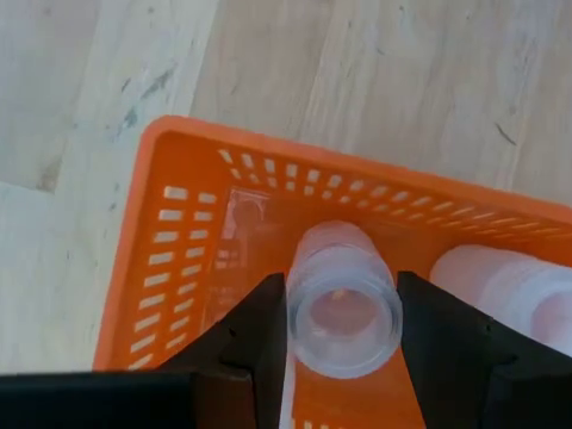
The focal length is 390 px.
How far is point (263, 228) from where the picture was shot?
0.538 feet

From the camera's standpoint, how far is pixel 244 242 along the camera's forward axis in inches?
6.48

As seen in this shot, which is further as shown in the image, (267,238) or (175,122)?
(267,238)

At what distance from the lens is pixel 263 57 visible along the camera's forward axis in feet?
0.539

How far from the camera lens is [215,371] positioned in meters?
0.055

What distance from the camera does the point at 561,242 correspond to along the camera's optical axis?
0.127 meters

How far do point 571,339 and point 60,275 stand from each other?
189 mm

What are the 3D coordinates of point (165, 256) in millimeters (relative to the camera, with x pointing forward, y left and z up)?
(126, 39, -14)

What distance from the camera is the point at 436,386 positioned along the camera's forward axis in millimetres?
76

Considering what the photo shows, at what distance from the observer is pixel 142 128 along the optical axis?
0.167 meters

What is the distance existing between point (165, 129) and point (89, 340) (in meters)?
0.112

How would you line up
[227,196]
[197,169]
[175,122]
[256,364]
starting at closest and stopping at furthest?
[256,364]
[175,122]
[197,169]
[227,196]

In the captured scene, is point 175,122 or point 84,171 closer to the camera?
point 175,122

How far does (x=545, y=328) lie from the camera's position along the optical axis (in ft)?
0.336

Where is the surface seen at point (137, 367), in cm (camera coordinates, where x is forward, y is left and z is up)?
(12.3, 4.7, -4.9)

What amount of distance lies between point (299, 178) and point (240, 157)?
0.021 m

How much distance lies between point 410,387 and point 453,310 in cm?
10.4
